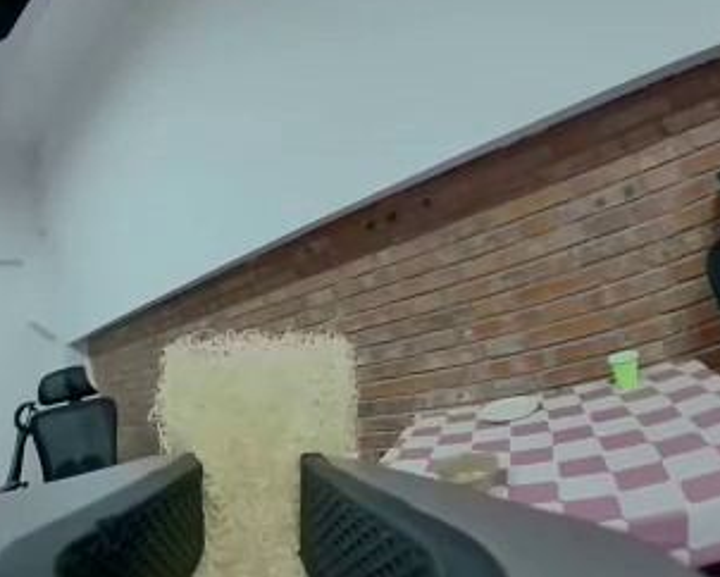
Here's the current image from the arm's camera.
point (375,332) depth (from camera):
1291 mm
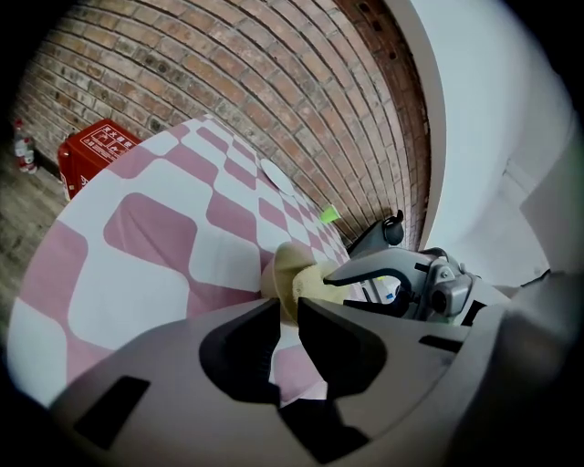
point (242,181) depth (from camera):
278 mm
